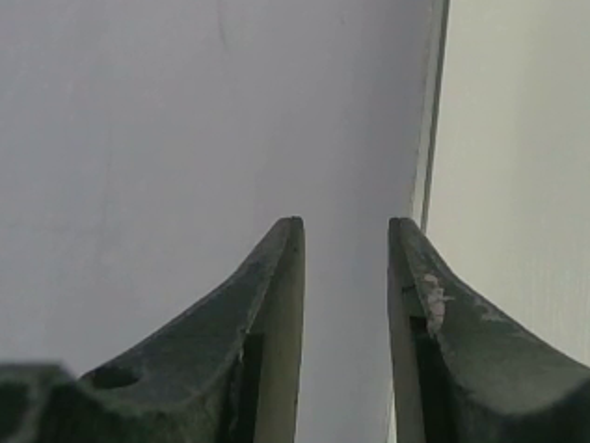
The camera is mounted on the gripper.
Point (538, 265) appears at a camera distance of 16.9 inches.
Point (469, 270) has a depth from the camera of 18.5 inches.
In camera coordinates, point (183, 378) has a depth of 3.0 inches.
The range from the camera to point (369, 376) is 22.3 inches.
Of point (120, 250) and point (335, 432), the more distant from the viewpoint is point (335, 432).
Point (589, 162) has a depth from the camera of 15.9 inches.
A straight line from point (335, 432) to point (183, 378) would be 19.7 inches long.
